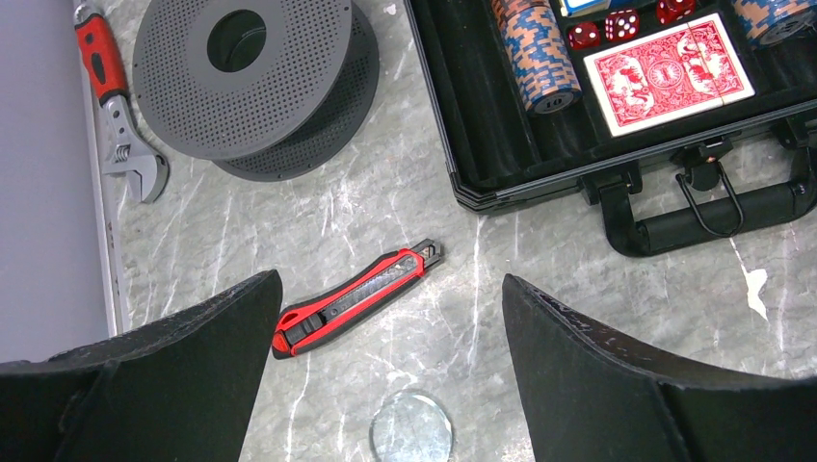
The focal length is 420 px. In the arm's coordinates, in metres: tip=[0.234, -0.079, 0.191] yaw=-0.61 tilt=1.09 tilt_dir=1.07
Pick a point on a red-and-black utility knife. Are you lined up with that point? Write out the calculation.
Red-and-black utility knife: pixel (313, 321)
Spot straight below the gripper: (450, 300)
Gap right in the picture ≈ -0.106 m
Gap up in the picture ≈ -0.018 m
Picture right, in the arm's axes = (cos(yaw), sin(yaw)) = (cos(-0.61), sin(-0.61)) = (0.820, -0.573)
Picture up, in the arm's axes = (-sin(yaw), cos(yaw)) = (0.573, 0.820)
Move = gap right × picture right + gap up × picture up = -0.106 × (0.820, -0.573) + (-0.018) × (0.573, 0.820) = (-0.097, 0.046) m
New position = tip + move = (0.234, -0.079) + (-0.097, 0.046) = (0.137, -0.033) m
Length of the move = √((-0.097)² + 0.046²) = 0.107 m
Lined up (within 0.02 m)? 0.107 ≥ 0.02, so no
